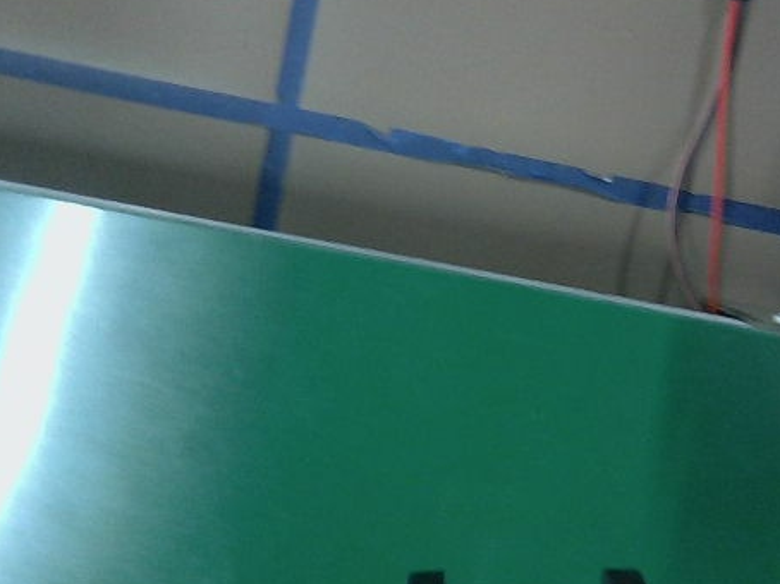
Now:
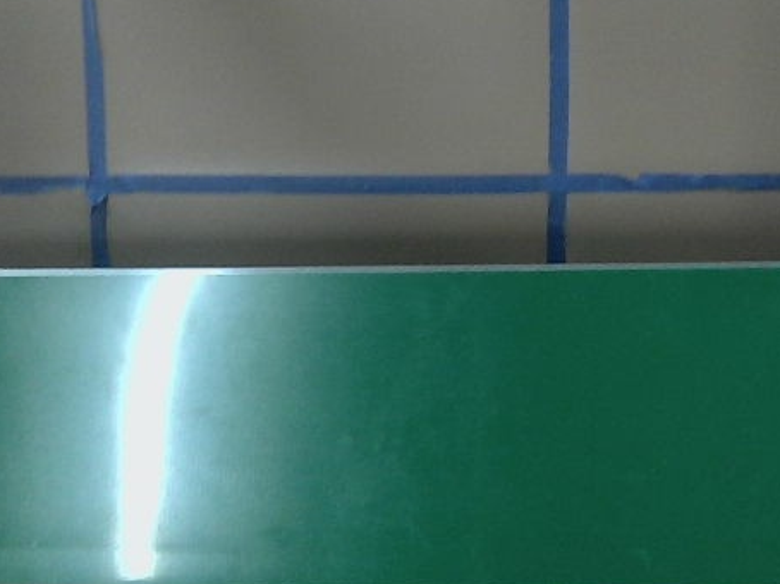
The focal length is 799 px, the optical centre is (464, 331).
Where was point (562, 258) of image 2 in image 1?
[271, 218]
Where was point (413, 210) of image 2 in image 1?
[87, 113]
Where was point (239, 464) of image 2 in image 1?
out of view
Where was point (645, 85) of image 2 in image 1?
[416, 12]
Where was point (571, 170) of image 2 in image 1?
[304, 105]
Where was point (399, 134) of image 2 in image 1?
[83, 8]
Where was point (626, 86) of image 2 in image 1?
[391, 8]
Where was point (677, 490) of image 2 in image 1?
[316, 550]
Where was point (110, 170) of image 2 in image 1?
out of view
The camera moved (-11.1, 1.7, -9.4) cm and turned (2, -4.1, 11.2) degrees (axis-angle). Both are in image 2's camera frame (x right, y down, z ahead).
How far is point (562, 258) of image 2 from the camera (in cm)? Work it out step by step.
Match in image 1: (271, 218)
Lens distortion: small
Corrected for the turn = (271, 218) rotated by (-2, 4.1, -11.2) degrees = (316, 281)
Parallax in x = 316 - 562 = -246 px
Pixels from centre = 316 - 464 = -148 px
Depth = (focal length * move right - pixels from centre * move ahead) / parallax = (799 * (-11.1) - (-148) * (-9.4)) / (-246) = (-8868.9 - 1391.2) / (-246) = -10260.1 / (-246) = 41.7 cm
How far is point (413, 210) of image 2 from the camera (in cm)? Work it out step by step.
Match in image 1: (87, 113)
Lens distortion: small
Corrected for the turn = (87, 113) rotated by (-2, 4.1, -11.2) degrees = (126, 218)
Parallax in x = 126 - 413 = -287 px
Pixels from centre = 126 - 464 = -338 px
Depth = (focal length * move right - pixels from centre * move ahead) / parallax = (799 * (-11.1) - (-338) * (-9.4)) / (-287) = (-8868.9 - 3177.2) / (-287) = -12046.1 / (-287) = 42.0 cm
